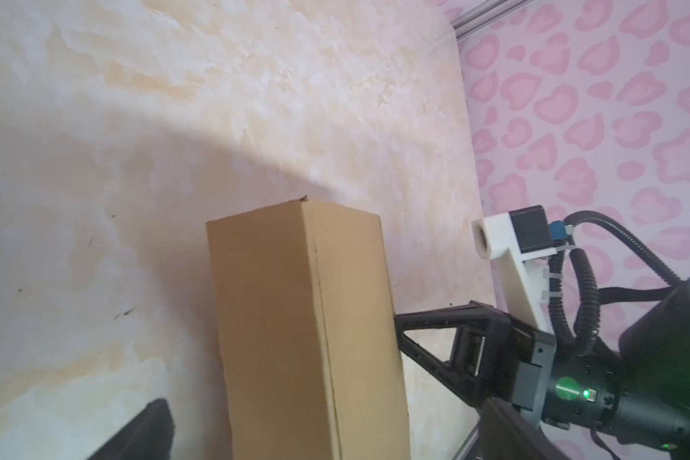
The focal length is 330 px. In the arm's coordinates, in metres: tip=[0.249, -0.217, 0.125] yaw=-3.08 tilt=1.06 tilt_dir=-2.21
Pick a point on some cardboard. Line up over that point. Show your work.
Cardboard: at (274, 344)
Where the gripper would land: (147, 379)
Error right in the picture: about 0.013 m
Error up in the picture: about 0.018 m
Picture right, in the arm's axes = (cos(yaw), sin(yaw)) = (cos(-3.08), sin(-3.08)) = (-0.998, -0.062)
Picture up, in the arm's axes = (-sin(yaw), cos(yaw)) = (0.062, -0.998)
Move = error right * picture right + error up * picture up = 0.013 * (-0.998, -0.062) + 0.018 * (0.062, -0.998) = (-0.012, -0.019) m
Target = tip + move = (0.249, -0.217) + (-0.012, -0.019) = (0.237, -0.236) m
Distance to move = sqrt((-0.012)^2 + (-0.019)^2) = 0.022 m
Lined up already (within 0.02 m)? 0.022 >= 0.02, so no
